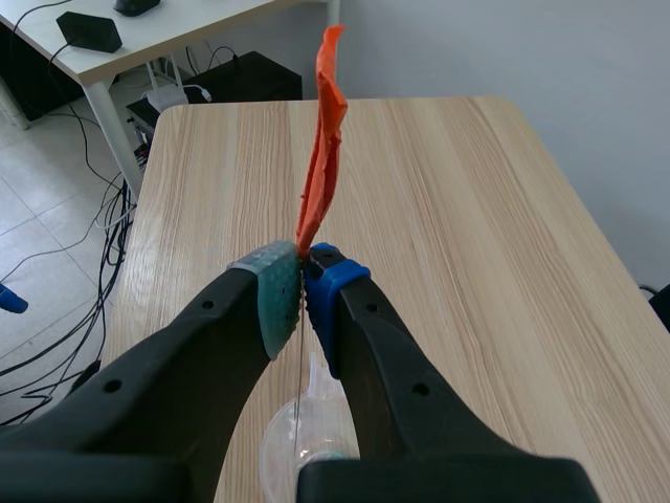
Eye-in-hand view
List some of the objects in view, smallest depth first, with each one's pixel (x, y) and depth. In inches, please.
- black box: [93, 33]; 29.2 in
- white desk: [172, 25]; 33.1 in
- white power adapter: [163, 97]; 44.0 in

